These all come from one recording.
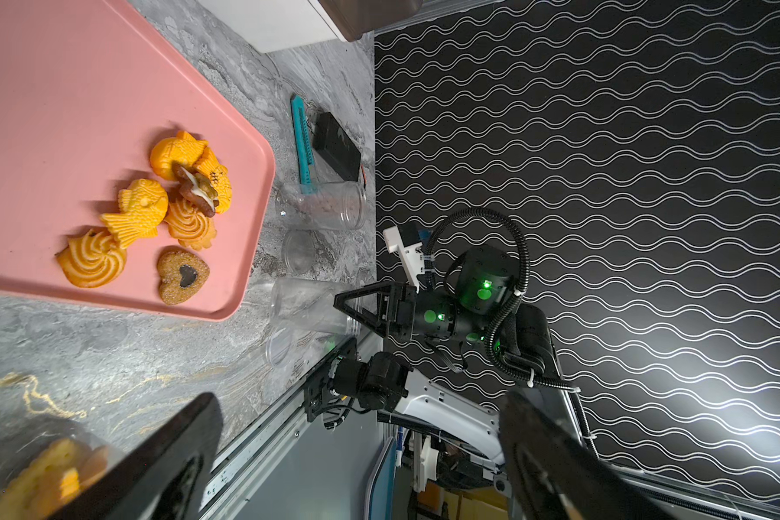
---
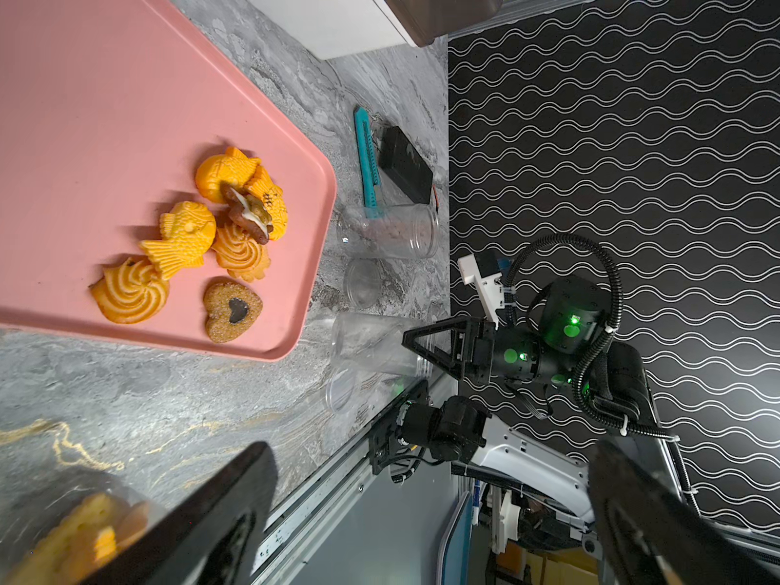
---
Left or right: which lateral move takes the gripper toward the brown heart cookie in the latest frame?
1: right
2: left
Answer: 2
